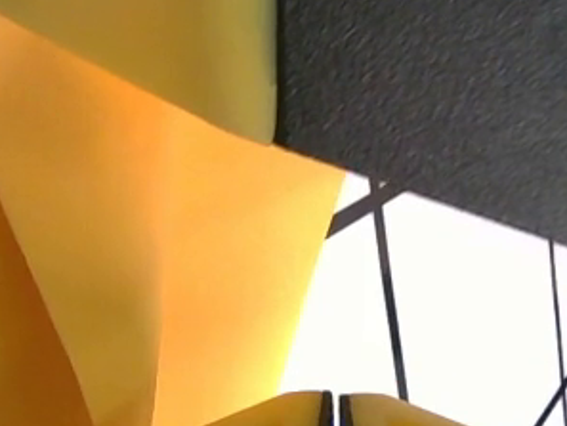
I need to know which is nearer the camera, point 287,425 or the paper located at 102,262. Point 287,425
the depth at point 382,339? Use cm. Approximately 16.7 cm
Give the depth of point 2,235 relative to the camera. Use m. Approximately 0.095 m
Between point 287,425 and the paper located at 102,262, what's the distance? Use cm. Approximately 3.8 cm
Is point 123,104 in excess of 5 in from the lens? No
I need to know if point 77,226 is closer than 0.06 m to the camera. No
